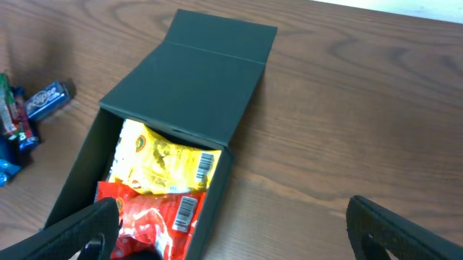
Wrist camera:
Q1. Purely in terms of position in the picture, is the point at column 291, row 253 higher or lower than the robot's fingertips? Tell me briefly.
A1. In the picture, the point at column 291, row 253 appears lower than the robot's fingertips.

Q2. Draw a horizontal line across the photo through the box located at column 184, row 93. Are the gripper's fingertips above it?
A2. No.

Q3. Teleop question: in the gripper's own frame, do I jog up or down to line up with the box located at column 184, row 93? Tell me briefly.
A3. Go down.

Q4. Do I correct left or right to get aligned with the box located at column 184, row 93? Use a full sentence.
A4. To reach the box located at column 184, row 93, the hand has to go left.

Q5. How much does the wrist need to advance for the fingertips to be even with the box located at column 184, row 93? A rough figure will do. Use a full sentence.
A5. The axial distance from the jaws to the box located at column 184, row 93 is 268 millimetres.

